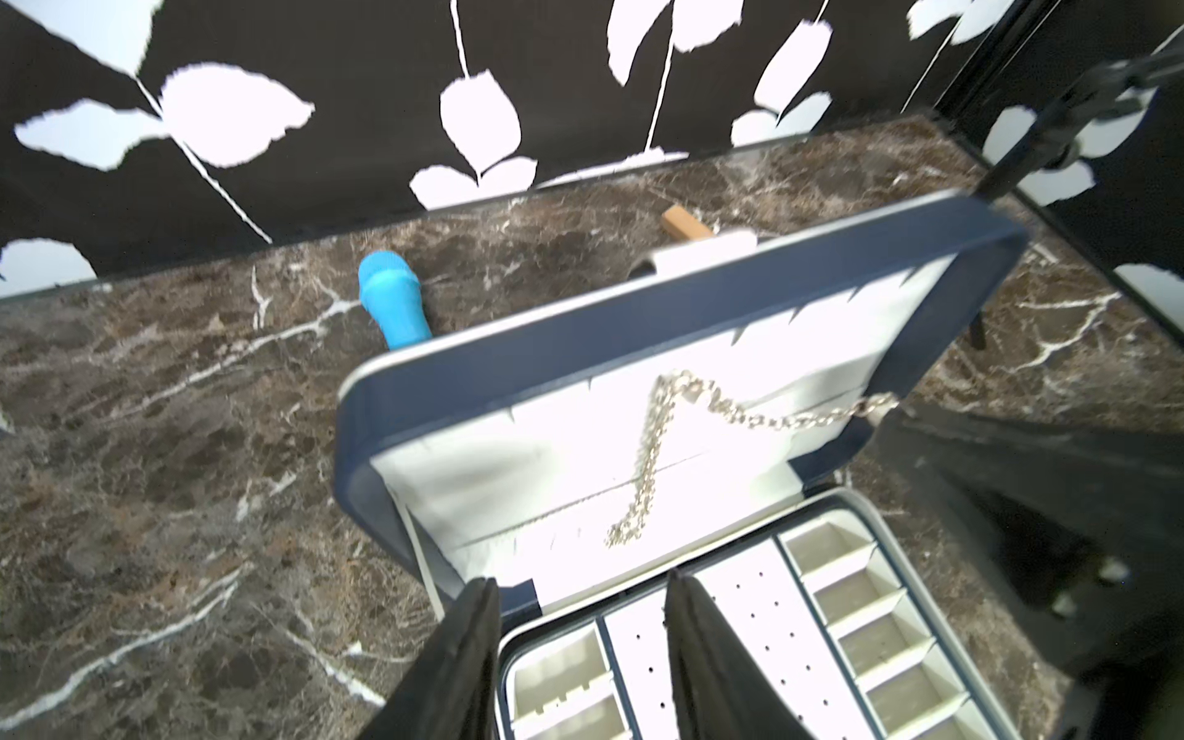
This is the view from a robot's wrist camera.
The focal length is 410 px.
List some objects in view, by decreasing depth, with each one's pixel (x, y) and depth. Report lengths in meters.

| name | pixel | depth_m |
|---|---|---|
| wooden block | [680, 224] | 0.424 |
| blue plastic bottle | [390, 291] | 0.341 |
| white cylindrical object | [682, 258] | 0.131 |

